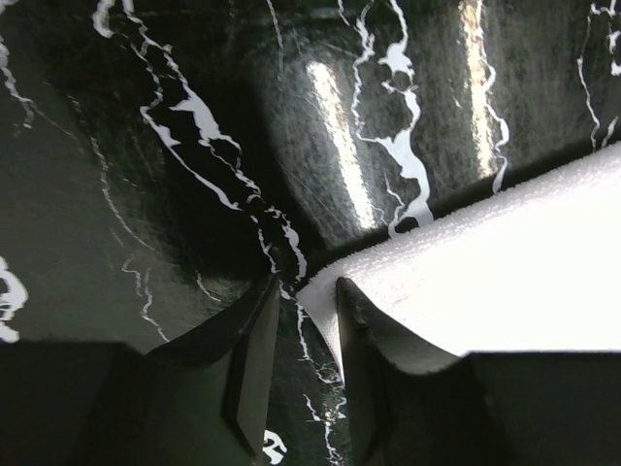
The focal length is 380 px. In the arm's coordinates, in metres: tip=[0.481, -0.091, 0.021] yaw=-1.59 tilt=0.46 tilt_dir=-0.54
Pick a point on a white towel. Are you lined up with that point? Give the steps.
White towel: pixel (516, 272)
Spot straight below the gripper: (303, 276)
Error right in the image ~ 0.100 m
Error up in the image ~ -0.009 m
Image right, in the arm's axes = (cos(yaw), sin(yaw)) = (cos(-1.59), sin(-1.59)) = (-0.019, -1.000)
Image up, in the arm's axes = (-sin(yaw), cos(yaw)) = (1.000, -0.019)
Move = error right * image right + error up * image up = 0.100 * (-0.019, -1.000) + (-0.009) * (1.000, -0.019) = (-0.011, -0.100) m
Goal = tip + move = (0.481, -0.091) + (-0.011, -0.100) = (0.470, -0.191) m
Length of the move = sqrt((-0.011)**2 + (-0.100)**2) = 0.101 m
Lined up (within 0.02 m)? 0.101 >= 0.02, so no
